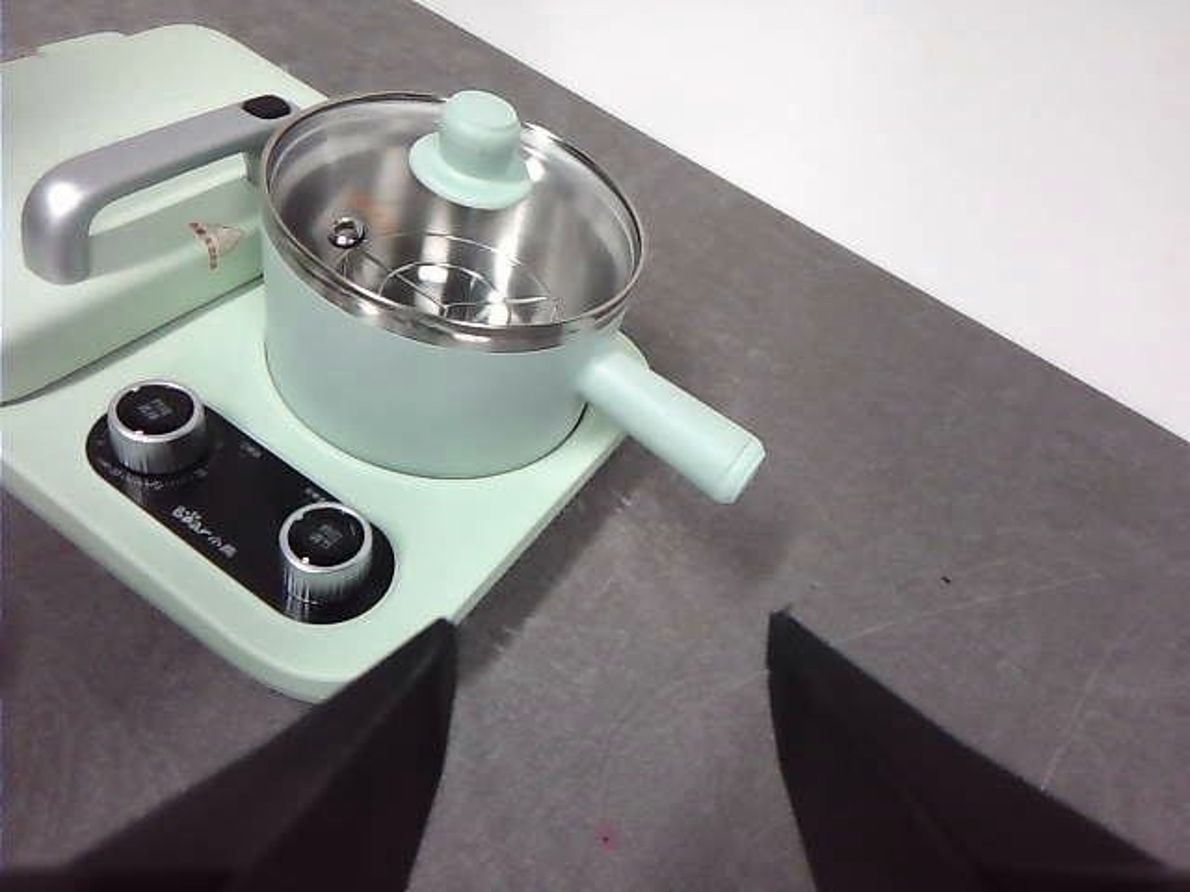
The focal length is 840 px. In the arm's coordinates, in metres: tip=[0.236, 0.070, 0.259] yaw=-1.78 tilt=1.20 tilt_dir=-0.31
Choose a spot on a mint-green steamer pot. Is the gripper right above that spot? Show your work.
Mint-green steamer pot: at (423, 389)
Spot straight below the gripper: below the image
Error right in the image ≈ -0.045 m
Error up in the image ≈ 0.180 m
Image right, in the arm's axes = (cos(yaw), sin(yaw)) = (cos(-1.78), sin(-1.78)) = (-0.208, -0.978)
Image up, in the arm's axes = (-sin(yaw), cos(yaw)) = (0.978, -0.208)
Move = error right * image right + error up * image up = -0.045 * (-0.208, -0.978) + 0.180 * (0.978, -0.208) = (0.185, 0.007) m
New position = tip + move = (0.236, 0.070) + (0.185, 0.007) = (0.421, 0.077) m
Distance to move = sqrt(0.185^2 + 0.007^2) = 0.185 m
Lined up (within 0.02 m)? 0.185 >= 0.02, so no
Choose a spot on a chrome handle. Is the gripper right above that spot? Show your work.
Chrome handle: at (110, 186)
Spot straight below the gripper: below the image
Error right in the image ≈ -0.178 m
Error up in the image ≈ 0.237 m
Image right, in the arm's axes = (cos(yaw), sin(yaw)) = (cos(-1.78), sin(-1.78)) = (-0.208, -0.978)
Image up, in the arm's axes = (-sin(yaw), cos(yaw)) = (0.978, -0.208)
Move = error right * image right + error up * image up = -0.178 * (-0.208, -0.978) + 0.237 * (0.978, -0.208) = (0.269, 0.125) m
New position = tip + move = (0.236, 0.070) + (0.269, 0.125) = (0.505, 0.195) m
Distance to move = sqrt(0.269^2 + 0.125^2) = 0.297 m
Lined up (within 0.02 m)? 0.297 >= 0.02, so no
